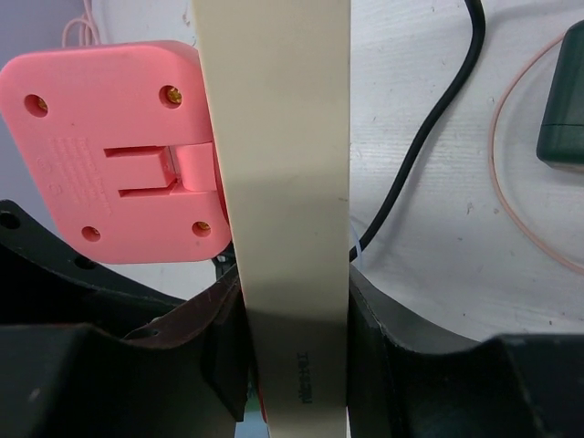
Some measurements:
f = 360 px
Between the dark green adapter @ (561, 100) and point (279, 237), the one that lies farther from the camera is the dark green adapter @ (561, 100).
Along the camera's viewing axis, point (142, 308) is 5.9 inches out.
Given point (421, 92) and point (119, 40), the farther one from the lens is point (119, 40).
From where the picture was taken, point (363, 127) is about 10.6 inches away.
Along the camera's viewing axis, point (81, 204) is 4.1 inches out.
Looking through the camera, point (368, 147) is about 10.6 inches away.
